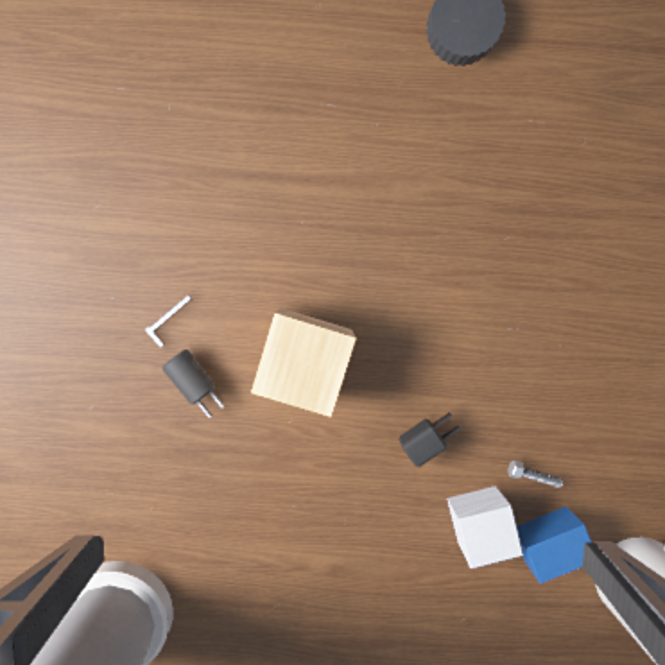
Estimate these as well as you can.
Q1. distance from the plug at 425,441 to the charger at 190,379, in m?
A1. ~0.186 m

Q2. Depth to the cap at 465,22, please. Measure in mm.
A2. ~413 mm

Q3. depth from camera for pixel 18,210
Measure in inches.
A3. ~17.4 in

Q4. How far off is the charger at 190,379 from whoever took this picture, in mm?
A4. ~435 mm

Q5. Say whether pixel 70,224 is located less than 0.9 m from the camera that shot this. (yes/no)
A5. Yes

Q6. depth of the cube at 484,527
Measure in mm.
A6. ~432 mm

